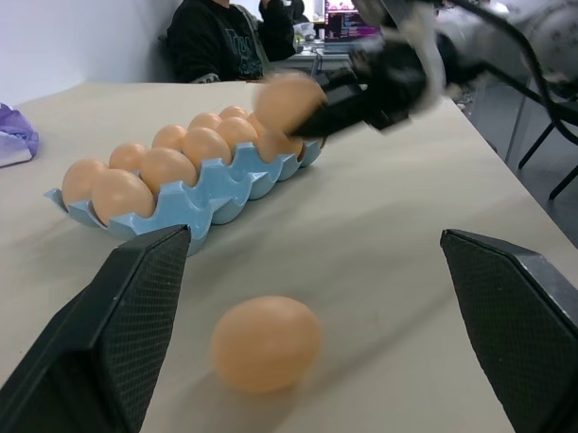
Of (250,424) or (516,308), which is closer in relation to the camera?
(516,308)

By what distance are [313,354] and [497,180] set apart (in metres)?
0.271

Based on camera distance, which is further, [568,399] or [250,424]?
[250,424]

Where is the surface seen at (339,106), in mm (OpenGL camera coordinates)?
(33, 73, -247)

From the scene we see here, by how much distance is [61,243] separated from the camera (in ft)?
0.856

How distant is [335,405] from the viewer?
0.145m

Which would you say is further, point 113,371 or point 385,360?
point 385,360

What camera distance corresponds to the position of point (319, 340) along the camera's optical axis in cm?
16.0

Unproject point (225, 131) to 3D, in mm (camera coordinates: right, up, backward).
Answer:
(-55, 74, -326)

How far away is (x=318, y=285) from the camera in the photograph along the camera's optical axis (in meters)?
0.212

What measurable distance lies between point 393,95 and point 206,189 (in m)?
0.142

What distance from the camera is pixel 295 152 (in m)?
0.330

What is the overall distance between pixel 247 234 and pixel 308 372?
0.126 meters

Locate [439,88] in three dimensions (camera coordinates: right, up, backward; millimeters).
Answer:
(102, 87, -252)

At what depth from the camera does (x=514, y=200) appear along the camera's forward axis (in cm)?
30.1

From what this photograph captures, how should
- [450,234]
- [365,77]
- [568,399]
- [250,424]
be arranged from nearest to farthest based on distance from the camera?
[568,399], [450,234], [250,424], [365,77]

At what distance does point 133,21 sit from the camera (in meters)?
0.917

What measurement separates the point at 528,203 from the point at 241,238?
0.230 metres

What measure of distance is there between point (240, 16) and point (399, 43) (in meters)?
1.059

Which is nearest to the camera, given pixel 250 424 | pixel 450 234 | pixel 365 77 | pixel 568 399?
pixel 568 399

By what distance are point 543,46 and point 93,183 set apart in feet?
1.131

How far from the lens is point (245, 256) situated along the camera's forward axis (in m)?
0.241

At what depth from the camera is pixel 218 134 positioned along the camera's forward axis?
308mm
